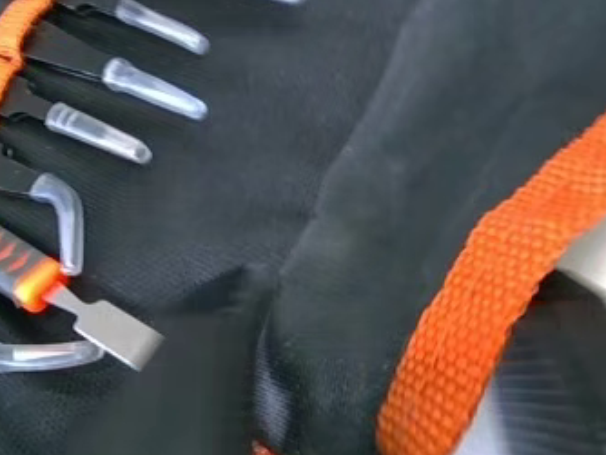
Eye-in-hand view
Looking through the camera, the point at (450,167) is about 4 in away.
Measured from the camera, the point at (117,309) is 4 in away.
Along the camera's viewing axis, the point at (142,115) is 5 in out.
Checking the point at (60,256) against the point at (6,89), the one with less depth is the point at (60,256).
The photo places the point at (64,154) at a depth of 5 in.
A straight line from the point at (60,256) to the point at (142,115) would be 1 in long.
